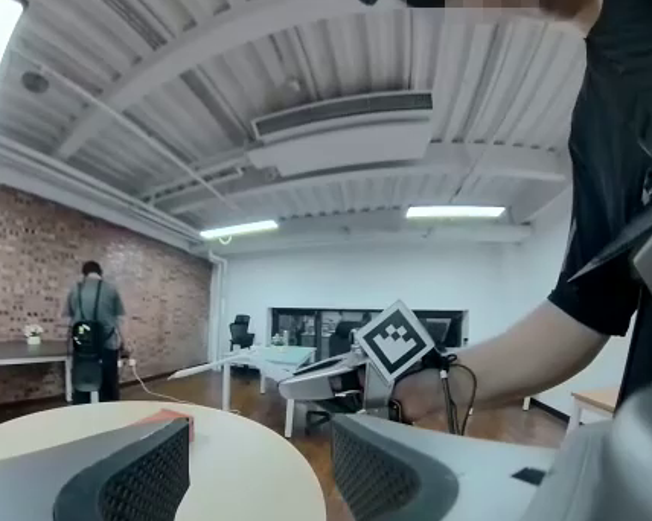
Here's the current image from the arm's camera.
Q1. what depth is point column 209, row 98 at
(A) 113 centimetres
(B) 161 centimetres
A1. (B) 161 centimetres

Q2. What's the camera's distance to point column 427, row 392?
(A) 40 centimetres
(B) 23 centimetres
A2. (B) 23 centimetres

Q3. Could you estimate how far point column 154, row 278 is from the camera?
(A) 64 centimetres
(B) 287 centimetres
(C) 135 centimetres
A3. (B) 287 centimetres

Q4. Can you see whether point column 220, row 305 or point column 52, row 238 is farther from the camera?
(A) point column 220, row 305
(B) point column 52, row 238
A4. (A) point column 220, row 305

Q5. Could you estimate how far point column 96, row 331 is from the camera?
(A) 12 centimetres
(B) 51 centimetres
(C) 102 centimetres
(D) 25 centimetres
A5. (C) 102 centimetres

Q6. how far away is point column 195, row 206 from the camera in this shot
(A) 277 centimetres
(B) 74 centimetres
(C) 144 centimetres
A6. (A) 277 centimetres

